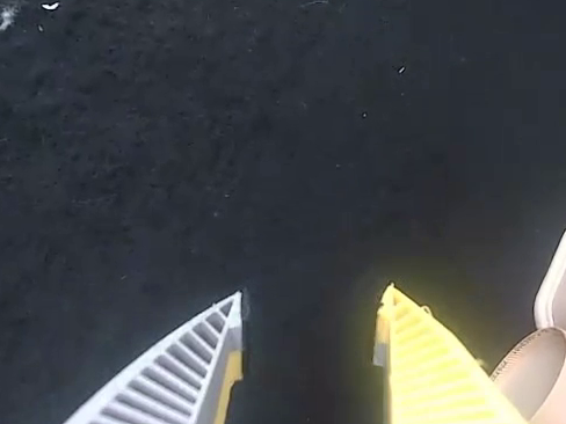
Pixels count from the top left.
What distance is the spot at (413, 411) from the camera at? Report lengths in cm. 9.1 cm
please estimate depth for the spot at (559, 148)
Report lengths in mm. 256 mm
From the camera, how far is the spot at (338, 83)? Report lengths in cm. 24.0 cm
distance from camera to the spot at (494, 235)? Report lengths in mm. 233 mm
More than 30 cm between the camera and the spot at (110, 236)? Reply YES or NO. NO
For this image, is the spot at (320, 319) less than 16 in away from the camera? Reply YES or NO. YES
